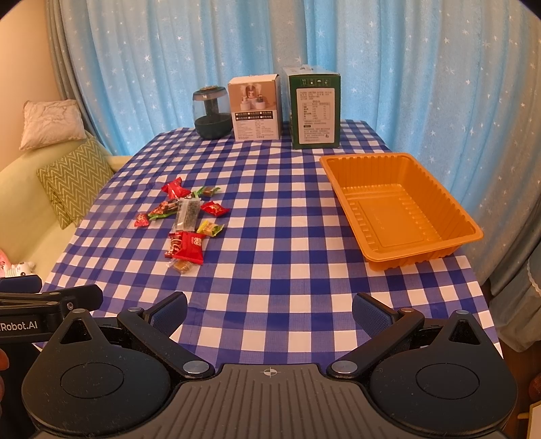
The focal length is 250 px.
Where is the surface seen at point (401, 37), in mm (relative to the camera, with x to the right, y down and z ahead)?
(459, -683, 588)

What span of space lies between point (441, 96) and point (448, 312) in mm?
785

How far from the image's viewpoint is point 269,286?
13.75 inches

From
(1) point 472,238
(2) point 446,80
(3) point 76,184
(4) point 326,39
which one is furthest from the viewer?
(3) point 76,184

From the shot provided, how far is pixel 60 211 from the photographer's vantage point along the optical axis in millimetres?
1023

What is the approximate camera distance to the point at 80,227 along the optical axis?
1.602ft

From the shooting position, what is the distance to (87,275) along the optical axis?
1.247ft

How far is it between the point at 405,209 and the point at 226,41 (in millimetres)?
869

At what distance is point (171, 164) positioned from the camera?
2.135ft

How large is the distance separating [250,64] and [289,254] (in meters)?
0.86

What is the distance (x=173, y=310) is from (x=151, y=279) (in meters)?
0.30

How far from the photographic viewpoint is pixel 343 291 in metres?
0.33

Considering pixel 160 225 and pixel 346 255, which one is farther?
pixel 160 225

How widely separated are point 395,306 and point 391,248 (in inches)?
4.34

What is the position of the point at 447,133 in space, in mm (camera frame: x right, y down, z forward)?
(660, -372, 718)

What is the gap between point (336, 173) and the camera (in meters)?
0.49

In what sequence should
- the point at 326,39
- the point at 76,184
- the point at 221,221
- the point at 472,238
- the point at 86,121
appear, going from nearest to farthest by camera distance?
the point at 472,238 < the point at 221,221 < the point at 326,39 < the point at 76,184 < the point at 86,121

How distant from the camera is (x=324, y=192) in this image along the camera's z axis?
49.8 centimetres

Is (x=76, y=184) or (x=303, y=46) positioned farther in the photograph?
(x=76, y=184)

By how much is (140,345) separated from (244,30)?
1.06m

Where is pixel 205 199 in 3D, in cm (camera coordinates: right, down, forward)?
(-13.5, -7.2, 51.7)

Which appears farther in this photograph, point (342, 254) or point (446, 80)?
point (446, 80)

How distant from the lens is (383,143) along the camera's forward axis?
26.14 inches
